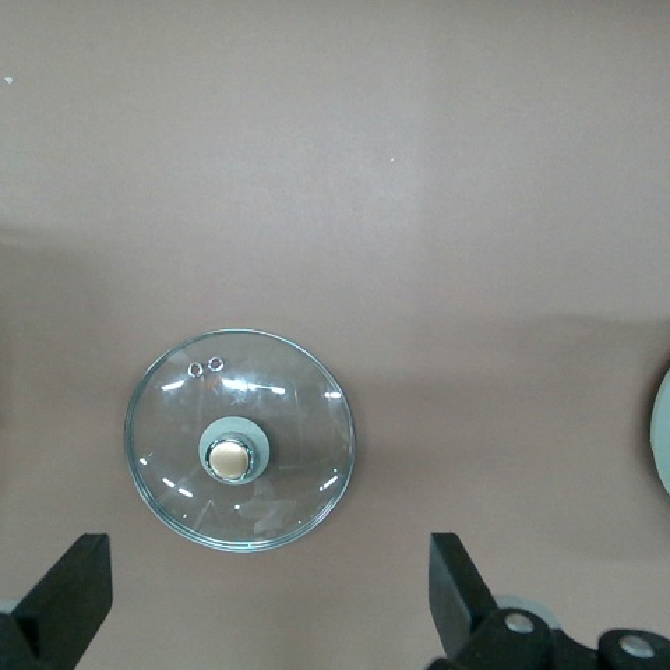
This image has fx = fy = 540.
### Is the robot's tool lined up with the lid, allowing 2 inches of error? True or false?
false

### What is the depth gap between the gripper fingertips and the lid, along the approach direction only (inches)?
14.1

